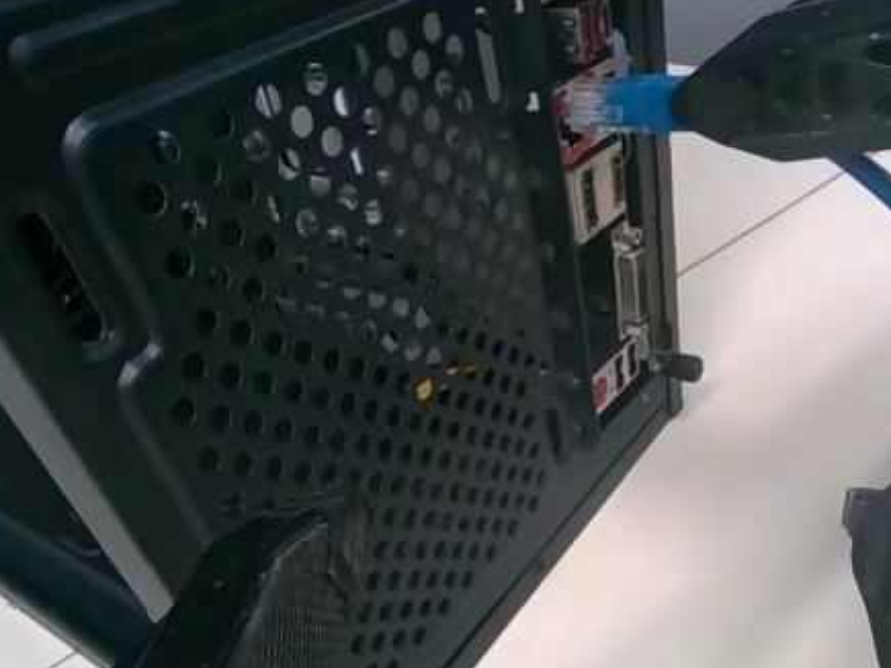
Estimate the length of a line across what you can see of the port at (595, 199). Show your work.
True size ≈ 2.1 cm
Endpoints: (594, 155), (597, 233)
Size in the image = √((597 − 594)² + (233 − 155)²) = 78 px
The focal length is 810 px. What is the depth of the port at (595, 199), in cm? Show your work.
Distance = focal length × true size ÷ size in the image = 810 × 2.1 ÷ 78 = 21.8 cm
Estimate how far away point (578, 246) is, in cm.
22.5
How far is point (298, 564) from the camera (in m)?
0.08
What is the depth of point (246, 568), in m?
0.08
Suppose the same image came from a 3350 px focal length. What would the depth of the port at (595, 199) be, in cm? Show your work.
Distance = focal length × true size ÷ size in the image = 3350 × 2.1 ÷ 78 = 90.2 cm
